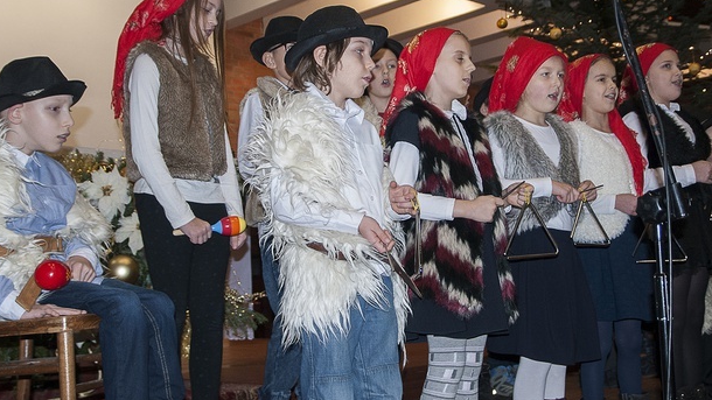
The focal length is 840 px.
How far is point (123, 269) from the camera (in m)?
3.443
